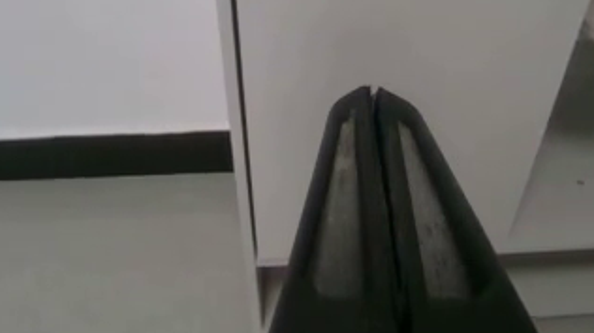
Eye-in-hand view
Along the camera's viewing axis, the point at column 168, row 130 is 0.804 m out.
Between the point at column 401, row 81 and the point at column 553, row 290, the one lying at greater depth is the point at column 553, row 290.
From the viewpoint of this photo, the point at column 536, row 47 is 0.421 m away.
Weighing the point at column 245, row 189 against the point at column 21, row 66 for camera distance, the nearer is the point at column 245, row 189.
